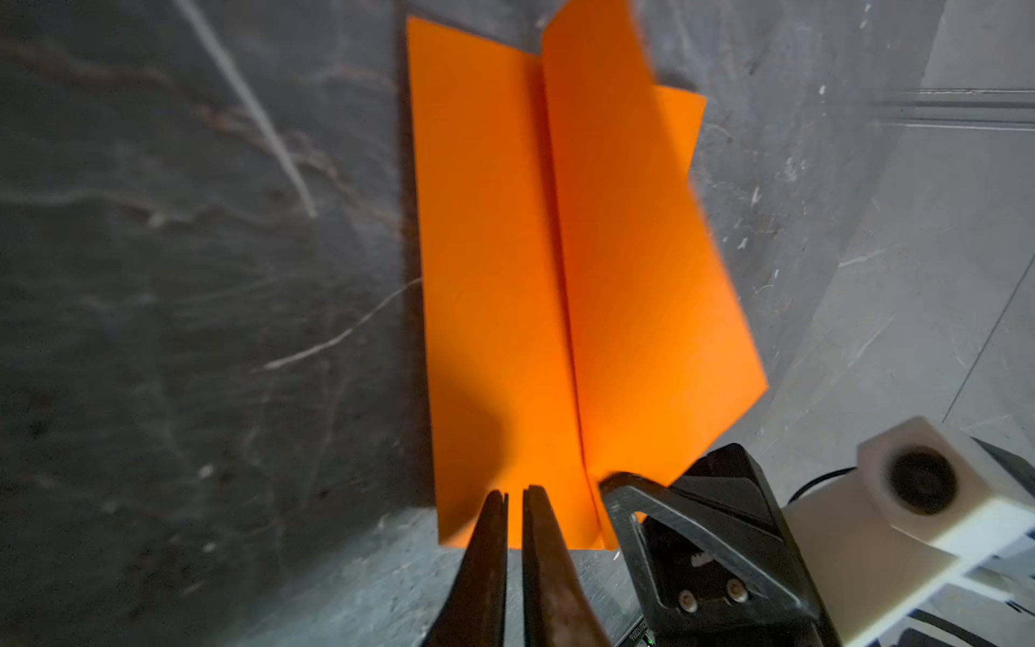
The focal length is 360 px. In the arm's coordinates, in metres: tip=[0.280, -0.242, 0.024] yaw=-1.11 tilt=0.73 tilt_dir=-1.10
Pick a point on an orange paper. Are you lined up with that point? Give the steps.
Orange paper: pixel (492, 281)
Where the gripper would land if lowered straight down: (494, 495)
Error right in the image ~ 0.004 m
Error up in the image ~ 0.057 m
Image right, in the arm's axes = (cos(yaw), sin(yaw)) = (cos(-1.11), sin(-1.11)) = (0.445, -0.896)
Image up, in the arm's axes = (-sin(yaw), cos(yaw)) = (0.896, 0.445)
Move = error right * image right + error up * image up = 0.004 * (0.445, -0.896) + 0.057 * (0.896, 0.445) = (0.053, 0.022) m
New position = tip + move = (0.280, -0.242) + (0.053, 0.022) = (0.333, -0.220) m
Length of the move = sqrt(0.053**2 + 0.022**2) = 0.057 m
Lined up (within 0.02 m)? 0.057 >= 0.02, so no
